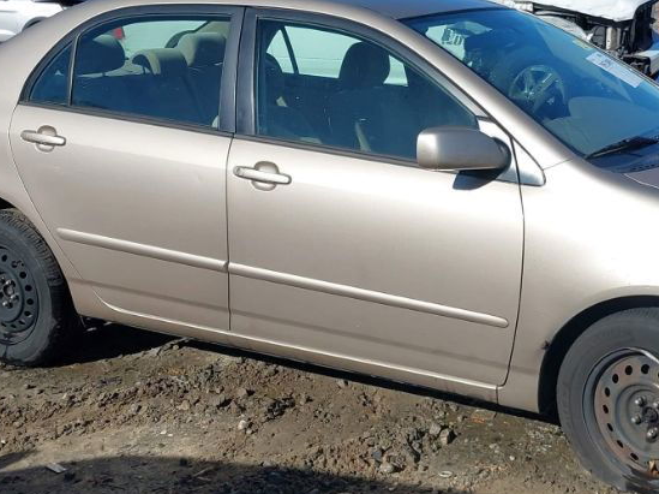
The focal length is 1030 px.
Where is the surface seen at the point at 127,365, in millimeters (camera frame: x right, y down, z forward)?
(-925, 550, 4885)

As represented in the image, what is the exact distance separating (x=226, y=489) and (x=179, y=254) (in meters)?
0.99

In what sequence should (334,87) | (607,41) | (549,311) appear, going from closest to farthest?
(549,311) → (334,87) → (607,41)

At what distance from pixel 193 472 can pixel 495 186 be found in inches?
60.0

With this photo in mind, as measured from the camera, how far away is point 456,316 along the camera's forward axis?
358 centimetres

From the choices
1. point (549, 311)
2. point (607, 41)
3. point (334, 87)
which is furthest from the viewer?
point (607, 41)

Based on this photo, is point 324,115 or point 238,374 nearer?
point 324,115

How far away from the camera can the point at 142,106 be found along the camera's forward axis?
4369 mm

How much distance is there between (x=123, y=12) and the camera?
181 inches

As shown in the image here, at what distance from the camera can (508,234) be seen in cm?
344

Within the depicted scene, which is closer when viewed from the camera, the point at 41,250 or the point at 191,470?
the point at 191,470

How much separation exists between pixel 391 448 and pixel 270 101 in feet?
4.66

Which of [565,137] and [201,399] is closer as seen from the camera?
[565,137]

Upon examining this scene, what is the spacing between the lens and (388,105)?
12.7 ft

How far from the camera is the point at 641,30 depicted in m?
11.1

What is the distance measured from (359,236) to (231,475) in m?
0.99

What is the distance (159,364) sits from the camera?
192 inches

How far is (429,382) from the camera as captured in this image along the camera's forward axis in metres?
3.79

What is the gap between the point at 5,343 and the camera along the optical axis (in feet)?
16.0

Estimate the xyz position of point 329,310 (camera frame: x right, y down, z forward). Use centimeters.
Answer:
(0, 24, 388)

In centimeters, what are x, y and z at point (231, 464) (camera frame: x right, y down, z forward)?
(-36, 81, 389)

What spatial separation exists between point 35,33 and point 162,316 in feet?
4.72

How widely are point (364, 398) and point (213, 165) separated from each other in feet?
3.82
